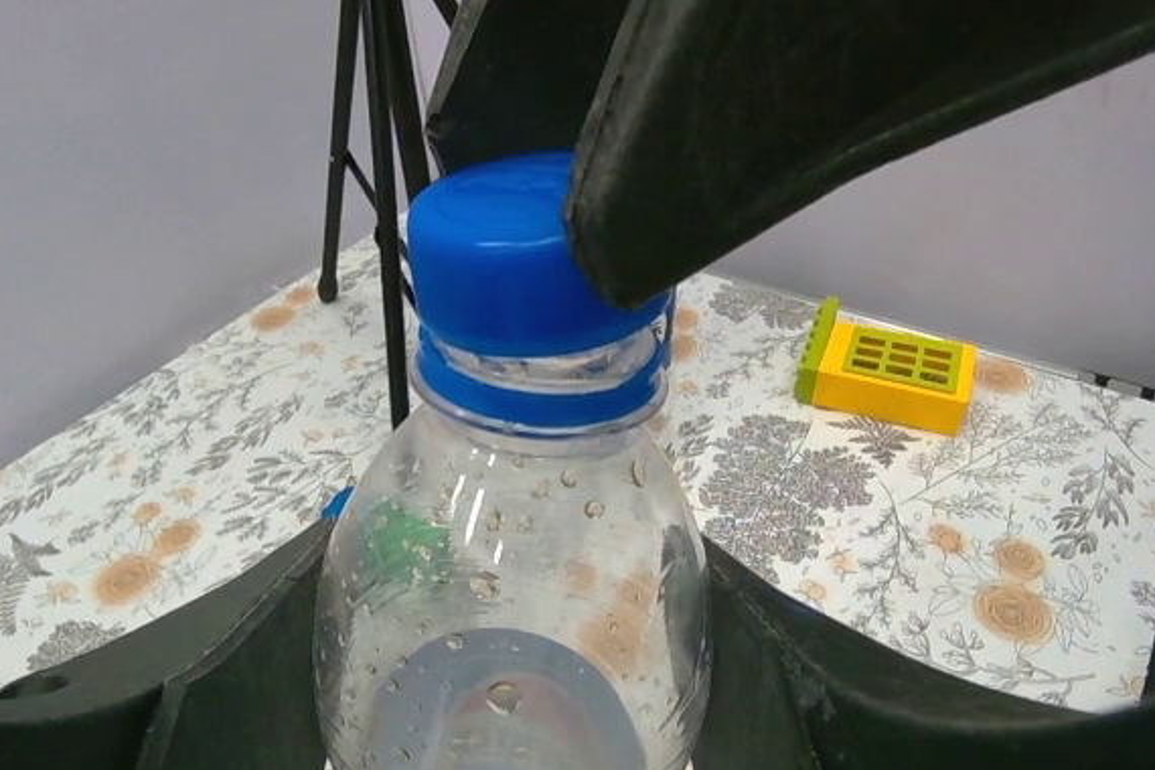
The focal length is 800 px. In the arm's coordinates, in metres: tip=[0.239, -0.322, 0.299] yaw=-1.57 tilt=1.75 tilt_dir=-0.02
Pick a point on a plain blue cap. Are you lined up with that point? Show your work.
Plain blue cap: at (501, 286)
Where the gripper would land if lowered vertically: (511, 541)
Error right in the image ≈ 0.005 m
Error up in the image ≈ -0.032 m, ignoring height (the point only appears above the landing spot because of the viewpoint)
Image right, in the arm's axes = (cos(yaw), sin(yaw)) = (cos(-1.57), sin(-1.57)) = (0.001, -1.000)
Image up, in the arm's axes = (-sin(yaw), cos(yaw)) = (1.000, 0.001)
Move = error right × image right + error up × image up = 0.005 × (0.001, -1.000) + (-0.032) × (1.000, 0.001) = (-0.032, -0.005) m
New position = tip + move = (0.239, -0.322) + (-0.032, -0.005) = (0.207, -0.327) m
Length of the move = √((-0.032)² + (-0.005)²) = 0.032 m
Lined up (within 0.02 m)? 0.032 ≥ 0.02, so no
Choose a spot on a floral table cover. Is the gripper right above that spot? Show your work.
Floral table cover: at (1002, 550)
Where the gripper would land if lowered vertically: (511, 541)
Error right in the image ≈ 0.270 m
Error up in the image ≈ 0.215 m
Image right, in the arm's axes = (cos(yaw), sin(yaw)) = (cos(-1.57), sin(-1.57)) = (0.001, -1.000)
Image up, in the arm's axes = (-sin(yaw), cos(yaw)) = (1.000, 0.001)
Move = error right × image right + error up × image up = 0.270 × (0.001, -1.000) + 0.215 × (1.000, 0.001) = (0.215, -0.270) m
New position = tip + move = (0.239, -0.322) + (0.215, -0.270) = (0.454, -0.592) m
Length of the move = √(0.215² + (-0.270)²) = 0.345 m
Lined up (within 0.02 m)? 0.345 ≥ 0.02, so no
